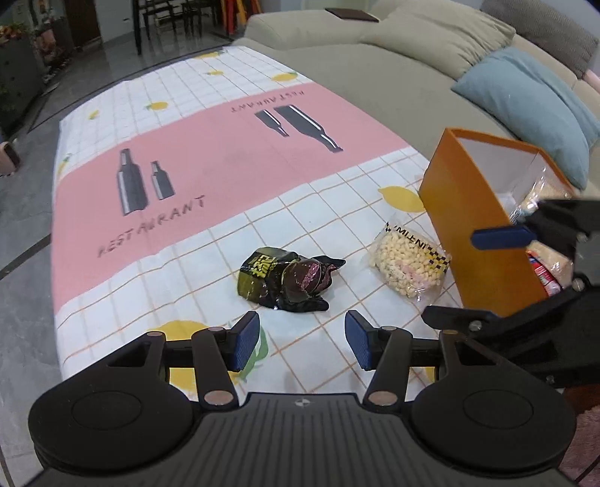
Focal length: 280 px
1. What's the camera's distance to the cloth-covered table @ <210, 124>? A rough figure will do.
It's about 0.44 metres away.
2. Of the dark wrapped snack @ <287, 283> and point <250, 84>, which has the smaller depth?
The dark wrapped snack @ <287, 283> is the nearer one.
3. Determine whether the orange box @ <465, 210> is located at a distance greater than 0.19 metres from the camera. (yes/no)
yes
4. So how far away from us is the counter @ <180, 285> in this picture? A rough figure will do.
Maybe 0.28 metres.
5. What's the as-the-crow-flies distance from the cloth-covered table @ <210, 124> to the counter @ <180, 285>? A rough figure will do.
Estimated: 0.31 metres.
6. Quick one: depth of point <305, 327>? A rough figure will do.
0.26 metres or so.
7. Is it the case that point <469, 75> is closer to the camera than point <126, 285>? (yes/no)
no
